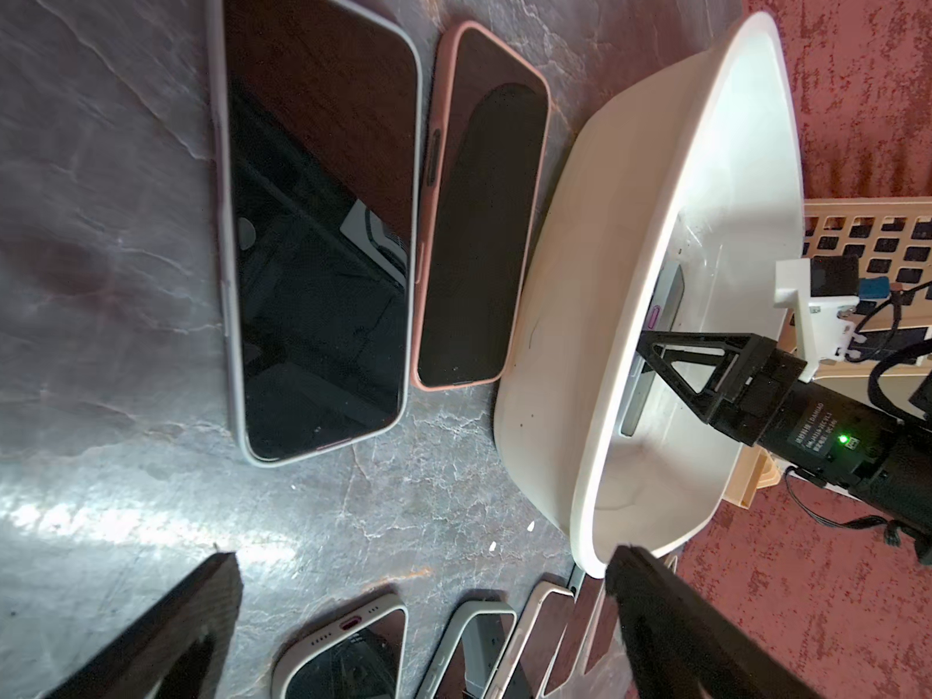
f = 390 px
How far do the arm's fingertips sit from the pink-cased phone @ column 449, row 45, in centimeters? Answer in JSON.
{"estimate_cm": 18}

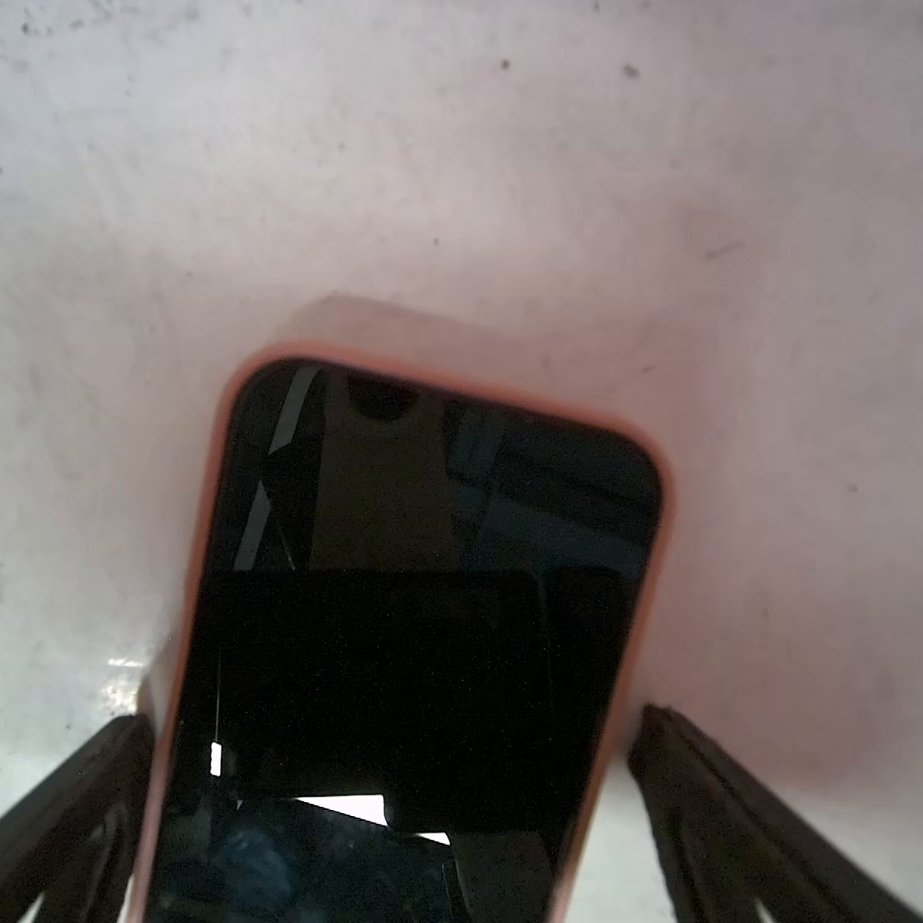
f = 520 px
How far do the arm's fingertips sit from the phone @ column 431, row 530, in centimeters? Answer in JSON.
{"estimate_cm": 4}

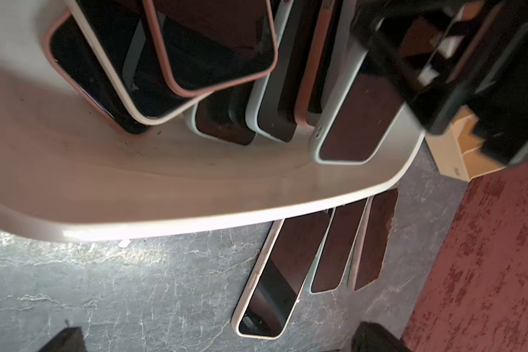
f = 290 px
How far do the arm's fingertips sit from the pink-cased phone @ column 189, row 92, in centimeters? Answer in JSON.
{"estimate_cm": 12}

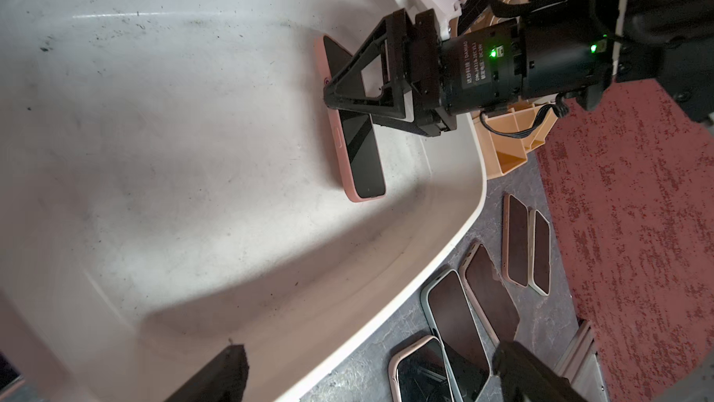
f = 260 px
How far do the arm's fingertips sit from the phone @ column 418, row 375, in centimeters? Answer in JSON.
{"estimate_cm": 22}

